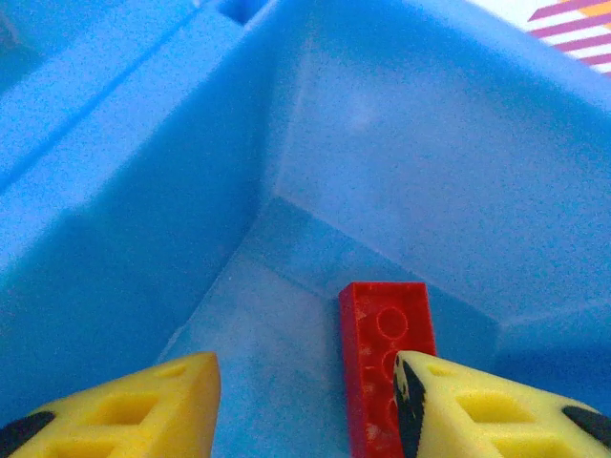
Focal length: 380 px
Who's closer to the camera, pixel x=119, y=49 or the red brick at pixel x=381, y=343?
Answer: pixel x=119, y=49
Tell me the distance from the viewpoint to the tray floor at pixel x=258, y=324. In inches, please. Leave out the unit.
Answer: 6.2
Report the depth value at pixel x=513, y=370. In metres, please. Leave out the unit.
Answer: 0.152
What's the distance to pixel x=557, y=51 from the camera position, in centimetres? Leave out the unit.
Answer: 8.5
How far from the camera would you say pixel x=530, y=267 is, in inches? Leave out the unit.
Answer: 5.1
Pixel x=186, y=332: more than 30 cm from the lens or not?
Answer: No
